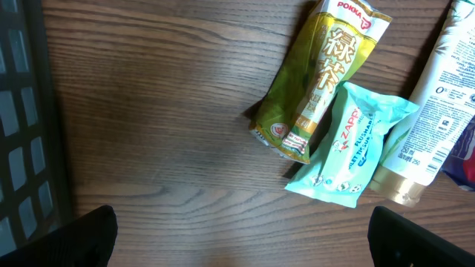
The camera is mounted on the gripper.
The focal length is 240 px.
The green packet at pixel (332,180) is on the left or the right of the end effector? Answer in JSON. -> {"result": "right"}
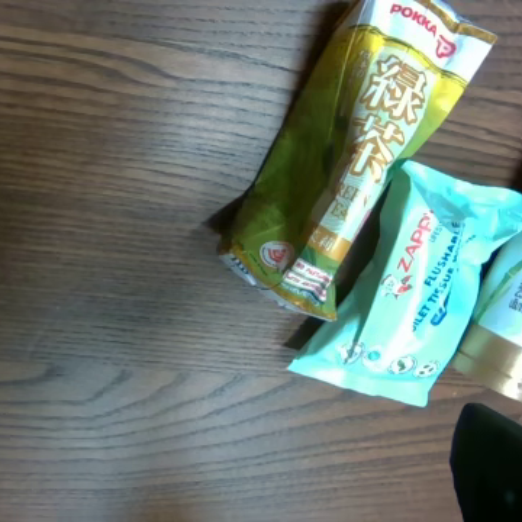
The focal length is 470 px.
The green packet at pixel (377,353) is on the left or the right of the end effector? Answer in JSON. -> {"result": "right"}
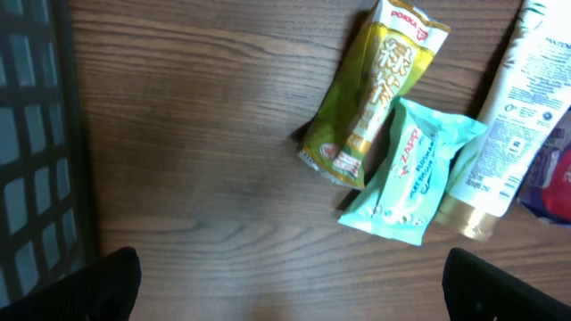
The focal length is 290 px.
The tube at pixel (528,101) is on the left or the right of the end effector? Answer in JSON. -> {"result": "right"}
